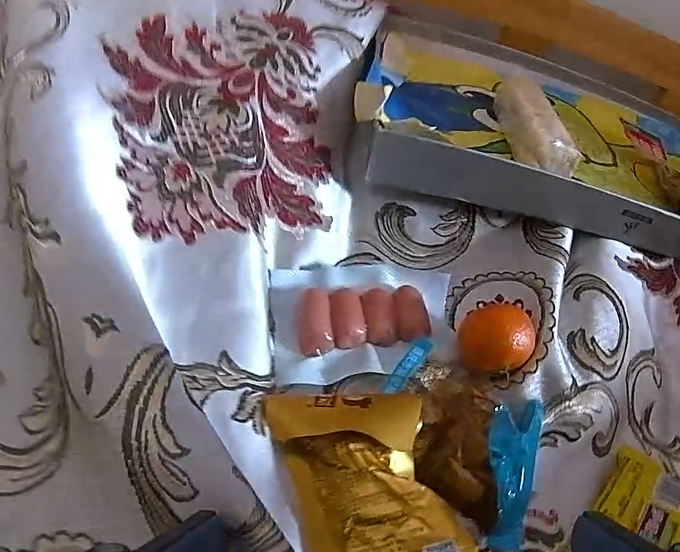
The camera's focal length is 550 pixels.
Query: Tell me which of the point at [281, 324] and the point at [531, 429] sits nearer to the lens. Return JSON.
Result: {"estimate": "point at [531, 429]"}
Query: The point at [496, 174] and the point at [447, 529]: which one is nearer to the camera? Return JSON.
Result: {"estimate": "point at [447, 529]"}
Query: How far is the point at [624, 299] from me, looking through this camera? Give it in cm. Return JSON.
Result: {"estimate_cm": 28.3}
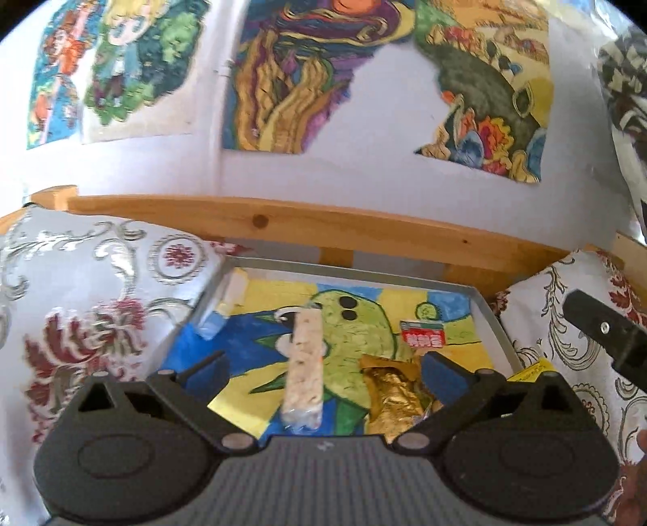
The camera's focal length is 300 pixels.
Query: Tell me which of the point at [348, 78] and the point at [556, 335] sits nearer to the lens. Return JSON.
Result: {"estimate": "point at [556, 335]"}
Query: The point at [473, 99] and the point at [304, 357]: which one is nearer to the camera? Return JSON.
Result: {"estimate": "point at [304, 357]"}
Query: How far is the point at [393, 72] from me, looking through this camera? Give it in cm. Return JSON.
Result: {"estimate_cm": 35.4}
